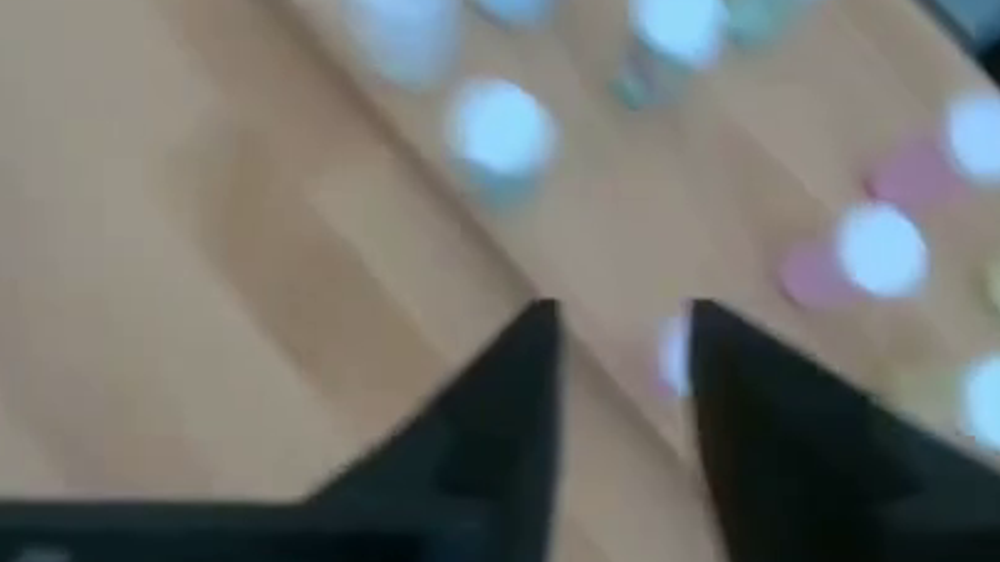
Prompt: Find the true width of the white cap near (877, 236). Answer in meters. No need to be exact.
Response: Around 0.03 m across.

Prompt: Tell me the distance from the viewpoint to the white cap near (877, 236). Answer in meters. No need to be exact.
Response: The camera is 0.24 m from the white cap near (877, 236).

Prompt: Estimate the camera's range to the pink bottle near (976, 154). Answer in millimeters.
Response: The camera is 252 mm from the pink bottle near (976, 154).

